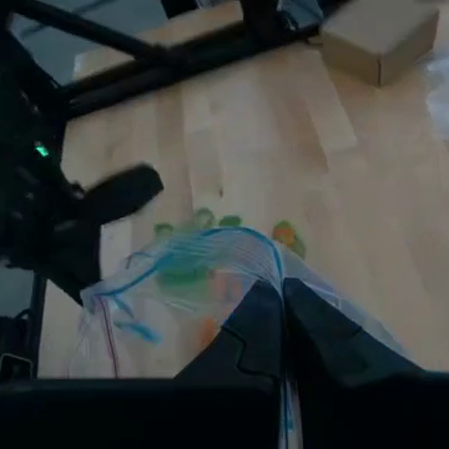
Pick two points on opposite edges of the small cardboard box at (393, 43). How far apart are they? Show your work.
True span ≈ 14.1 cm
Edge pixels: (322, 43), (433, 43)
Span in the image = 433 − 322 = 111 px
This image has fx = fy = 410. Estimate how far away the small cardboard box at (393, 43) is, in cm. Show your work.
Depth = focal length × true span / span in the image = 410 × 14.1 / 111 = 52.1 cm
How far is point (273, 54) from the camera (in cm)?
61.3
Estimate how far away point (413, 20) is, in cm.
49.4
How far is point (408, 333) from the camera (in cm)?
36.2
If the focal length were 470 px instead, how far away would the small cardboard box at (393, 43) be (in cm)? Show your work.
Depth = focal length × true span / span in the image = 470 × 14.1 / 111 = 59.7 cm
